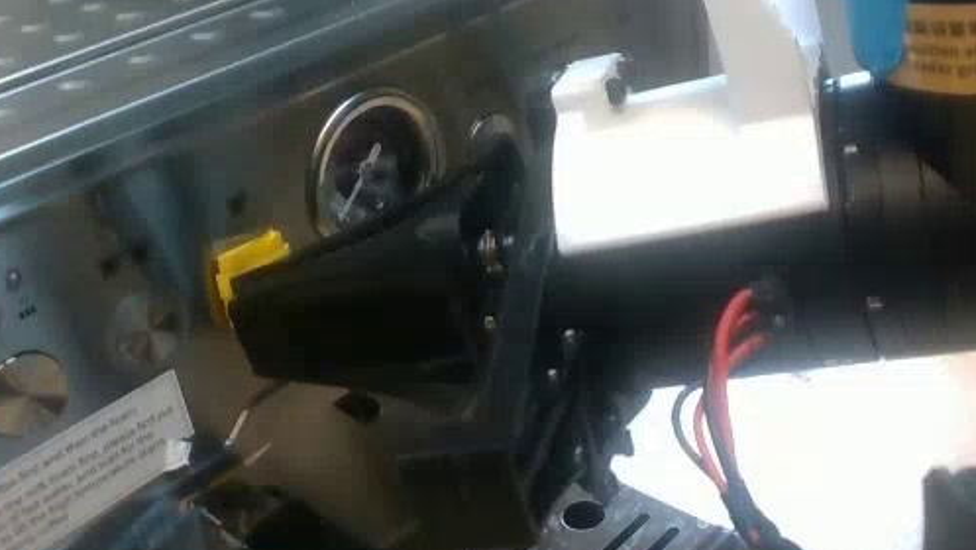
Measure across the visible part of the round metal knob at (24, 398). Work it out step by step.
Real size ≈ 1.6 cm
Endpoints: (10, 359), (36, 429)
Size in the image = √((36 − 10)² + (429 − 359)²) = 75 px
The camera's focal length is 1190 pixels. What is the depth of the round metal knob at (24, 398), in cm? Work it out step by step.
Depth = focal length × real size / size in the image = 1190 × 1.6 / 75 = 25.4 cm
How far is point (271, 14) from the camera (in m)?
0.302
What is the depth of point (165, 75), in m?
0.271
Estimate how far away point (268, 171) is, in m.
0.281
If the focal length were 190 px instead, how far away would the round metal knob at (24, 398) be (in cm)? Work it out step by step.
Depth = focal length × real size / size in the image = 190 × 1.6 / 75 = 4.1 cm
